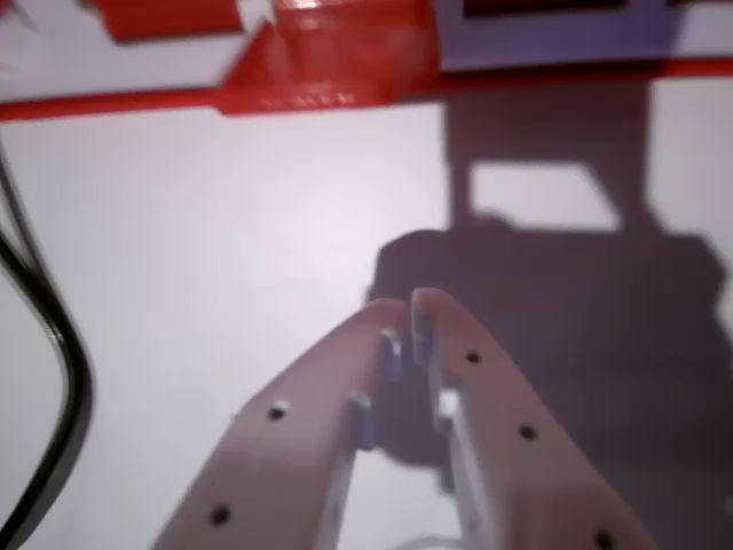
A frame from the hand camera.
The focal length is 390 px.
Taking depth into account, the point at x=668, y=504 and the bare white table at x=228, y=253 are 12 centimetres apart.
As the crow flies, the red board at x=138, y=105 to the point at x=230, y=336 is 6 centimetres.
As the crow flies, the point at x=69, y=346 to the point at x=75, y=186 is 4 centimetres.
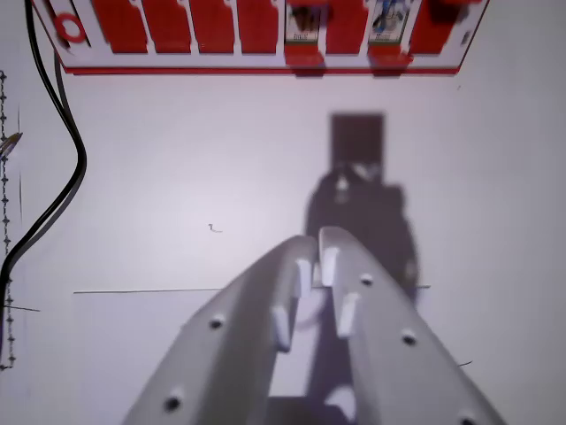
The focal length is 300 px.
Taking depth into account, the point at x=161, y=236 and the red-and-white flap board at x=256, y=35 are 17 centimetres apart.
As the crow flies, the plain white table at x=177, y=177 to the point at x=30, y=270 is 14 centimetres.
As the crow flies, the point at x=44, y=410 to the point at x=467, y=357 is 36 centimetres.
